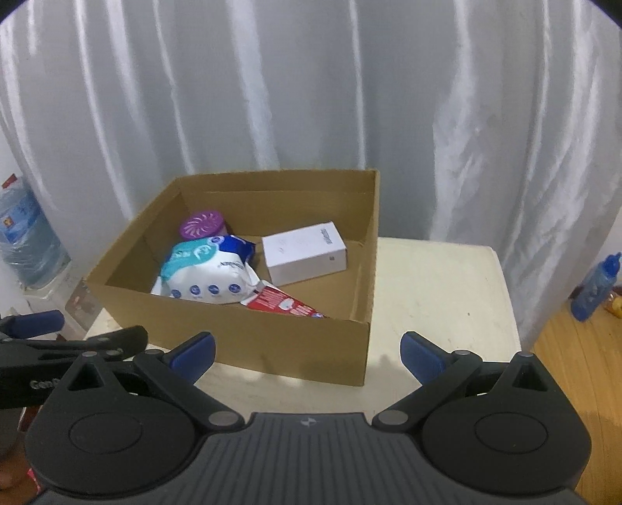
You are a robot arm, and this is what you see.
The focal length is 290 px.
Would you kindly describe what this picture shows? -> An open cardboard box holding a white carton, a soft white and teal packet, a round purple item and a red and white item sits on a cream table in front of a silvery curtain, with a dark gripper in the foreground.
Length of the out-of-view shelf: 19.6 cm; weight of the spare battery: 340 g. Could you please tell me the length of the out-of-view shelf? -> The out-of-view shelf is 19.6 cm long.
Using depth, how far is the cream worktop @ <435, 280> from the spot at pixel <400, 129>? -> I get 0.253 metres.
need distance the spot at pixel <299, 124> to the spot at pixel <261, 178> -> That's roughly 0.134 metres.
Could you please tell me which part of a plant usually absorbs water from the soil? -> The roots.
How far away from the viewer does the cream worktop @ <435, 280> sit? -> Depth: 0.336 metres.
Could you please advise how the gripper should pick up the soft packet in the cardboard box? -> Grip it gently around its middle and lift it slowly, so that the soft packaging isn't squashed or torn.
